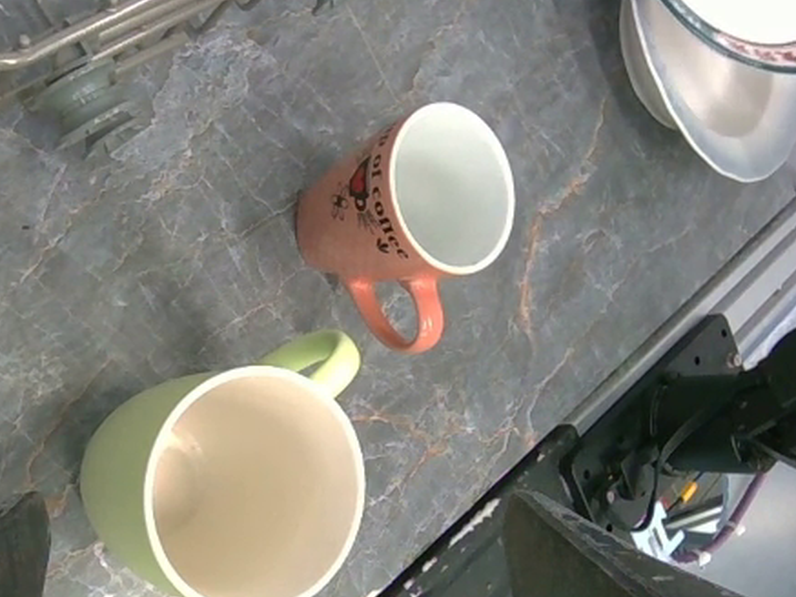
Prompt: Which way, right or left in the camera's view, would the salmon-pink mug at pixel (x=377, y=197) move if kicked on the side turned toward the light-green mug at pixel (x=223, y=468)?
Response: Right

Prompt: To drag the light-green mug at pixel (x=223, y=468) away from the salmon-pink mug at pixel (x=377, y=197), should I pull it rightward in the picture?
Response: No

